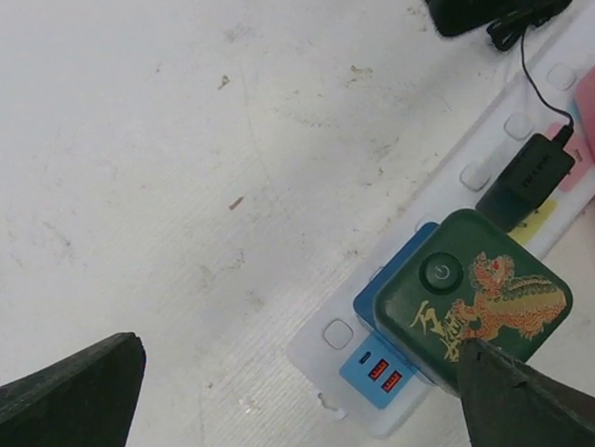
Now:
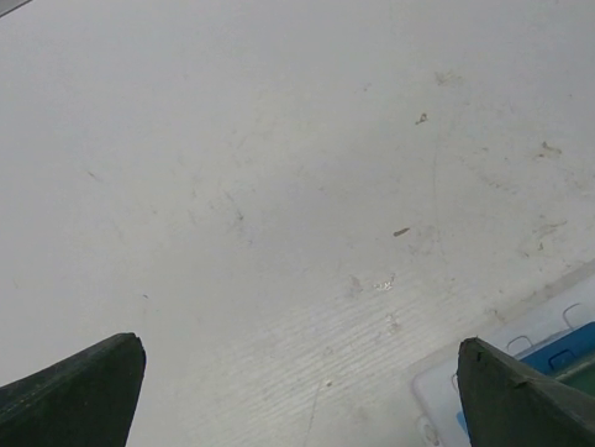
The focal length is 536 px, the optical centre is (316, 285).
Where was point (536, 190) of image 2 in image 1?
[359, 117]
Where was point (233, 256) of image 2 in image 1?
[71, 286]
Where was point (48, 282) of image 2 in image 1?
out of view
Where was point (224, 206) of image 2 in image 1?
[46, 238]
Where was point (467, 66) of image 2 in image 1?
[253, 14]
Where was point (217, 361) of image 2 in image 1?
hidden
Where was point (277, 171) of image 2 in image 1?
[91, 182]
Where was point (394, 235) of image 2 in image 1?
[230, 209]
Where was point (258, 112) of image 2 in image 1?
[55, 129]
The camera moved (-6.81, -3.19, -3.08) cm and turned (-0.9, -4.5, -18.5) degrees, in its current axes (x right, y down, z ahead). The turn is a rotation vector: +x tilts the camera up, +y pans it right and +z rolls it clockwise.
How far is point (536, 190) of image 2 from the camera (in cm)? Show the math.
Match in image 1: (359, 117)
Lens distortion: small
Without the rotation = (359, 117) rotated by (0.9, 4.5, 18.5) degrees = (455, 135)
Parallax in x = 455 - 536 = -81 px
Pixels from centre = 455 - 316 = 139 px
Depth = (focal length × move right - pixels from centre × move ahead) / parallax = (536 × (-6.81) - 139 × (-3.08)) / (-81) = (-3650.16 - (-428.12)) / (-81) = -3222.04 / (-81) = 39.8 cm
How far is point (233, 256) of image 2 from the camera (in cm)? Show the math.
Match in image 1: (71, 286)
Lens distortion: small
Without the rotation = (71, 286) rotated by (0.9, 4.5, 18.5) degrees = (132, 209)
Parallax in x = 132 - 233 = -101 px
Pixels from centre = 132 - 316 = -184 px
Depth = (focal length × move right - pixels from centre × move ahead) / parallax = (536 × (-6.81) - (-184) × (-3.08)) / (-101) = (-3650.16 - 566.72) / (-101) = -4216.88 / (-101) = 41.8 cm
